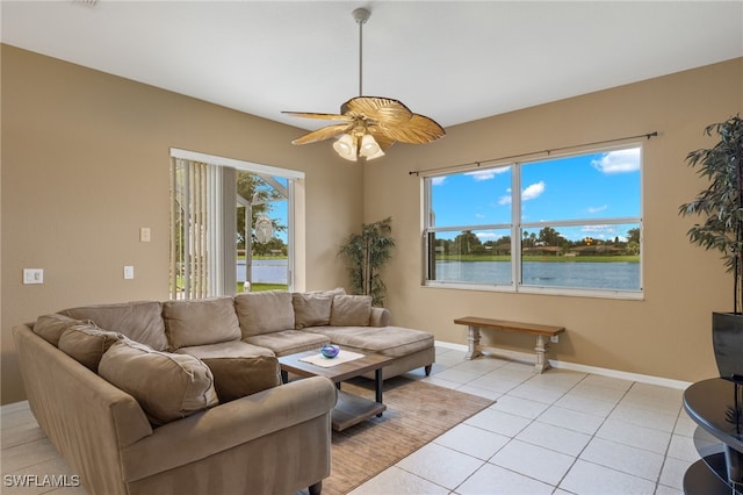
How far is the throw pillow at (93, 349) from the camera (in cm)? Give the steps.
Edges: (57, 346), (125, 337)
True size ≈ 34.6 cm
Apparent size = √((125 − 57)² + (346 − 337)²) = 69 px
Focal length ≈ 400 px
Depth = focal length × true size / apparent size = 400 × 34.6 / 69 = 200.6 cm
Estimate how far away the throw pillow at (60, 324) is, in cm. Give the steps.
Edges: (32, 330), (91, 323)
True size ≈ 36.2 cm
Apparent size = √((91 − 32)² + (330 − 323)²) = 59 px
Depth = focal length × true size / apparent size = 400 × 36.2 / 59 = 245.4 cm
